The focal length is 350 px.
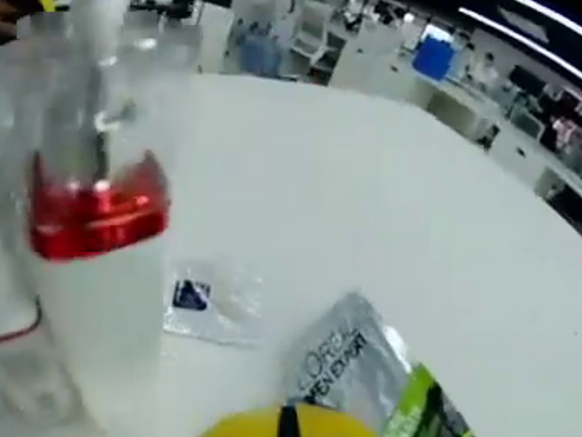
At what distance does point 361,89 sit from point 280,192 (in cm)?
266.1

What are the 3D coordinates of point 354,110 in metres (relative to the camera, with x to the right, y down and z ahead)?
(0.130, -0.225, 0.696)

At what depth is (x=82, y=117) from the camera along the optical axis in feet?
0.204

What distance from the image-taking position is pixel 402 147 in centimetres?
60.9

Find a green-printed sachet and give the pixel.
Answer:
[406,411]

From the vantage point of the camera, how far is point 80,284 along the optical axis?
76 mm

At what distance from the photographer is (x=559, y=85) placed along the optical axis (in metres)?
3.552

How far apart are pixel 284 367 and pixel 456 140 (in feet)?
2.827

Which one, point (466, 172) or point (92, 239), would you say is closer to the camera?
point (92, 239)

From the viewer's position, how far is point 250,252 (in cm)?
26.4

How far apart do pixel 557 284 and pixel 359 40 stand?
2.829 meters

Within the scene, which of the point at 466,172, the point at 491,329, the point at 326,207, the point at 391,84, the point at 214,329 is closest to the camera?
the point at 214,329

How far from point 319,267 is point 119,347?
0.192 m

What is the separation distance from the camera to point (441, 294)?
0.297 meters

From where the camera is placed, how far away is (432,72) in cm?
248.5

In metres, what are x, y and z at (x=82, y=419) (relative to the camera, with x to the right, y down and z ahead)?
(-0.102, 0.095, 0.127)

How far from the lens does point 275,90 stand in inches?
25.26

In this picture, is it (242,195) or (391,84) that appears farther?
(391,84)
